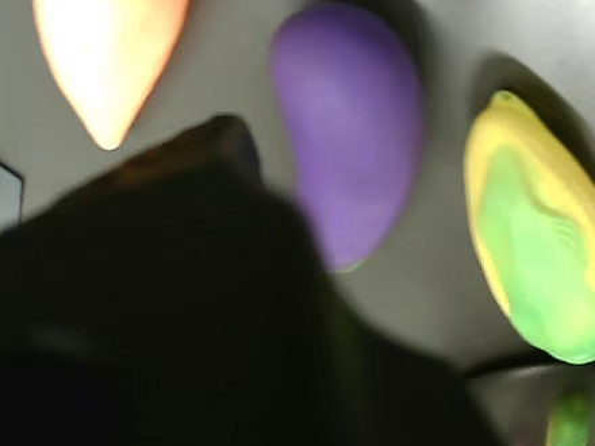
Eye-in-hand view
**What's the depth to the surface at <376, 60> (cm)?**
~16.5 centimeters

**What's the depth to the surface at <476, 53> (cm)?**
~17.3 centimeters

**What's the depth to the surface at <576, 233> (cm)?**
~16.3 centimeters

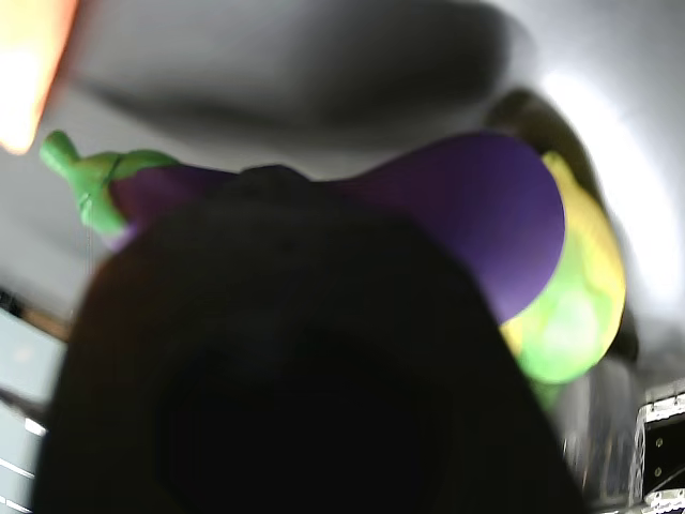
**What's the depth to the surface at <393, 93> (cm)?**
~11.5 centimeters

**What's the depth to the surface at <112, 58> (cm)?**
~11.6 centimeters

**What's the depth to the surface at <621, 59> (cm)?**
~8.5 centimeters

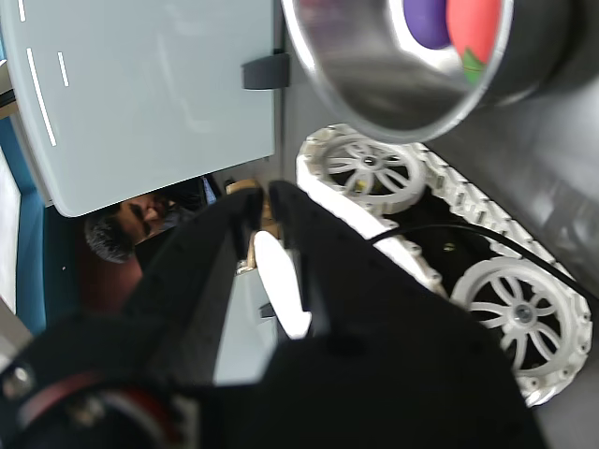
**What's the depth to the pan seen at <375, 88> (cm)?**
~28.5 centimeters

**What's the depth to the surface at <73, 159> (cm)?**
~50.0 centimeters

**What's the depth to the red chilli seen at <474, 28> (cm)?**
~20.4 centimeters

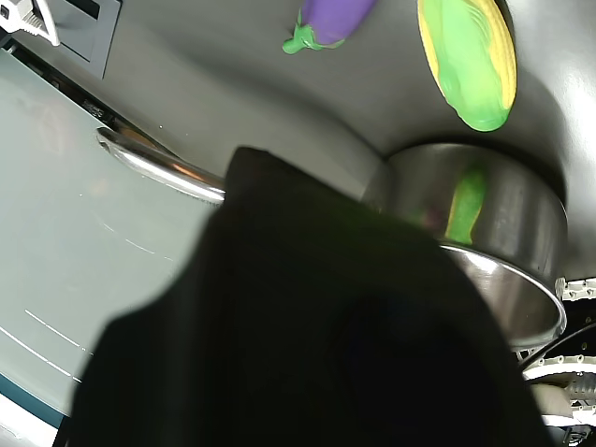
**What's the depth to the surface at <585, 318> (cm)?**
~34.7 centimeters

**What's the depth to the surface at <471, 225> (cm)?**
~22.8 centimeters

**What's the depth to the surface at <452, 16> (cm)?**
~15.9 centimeters

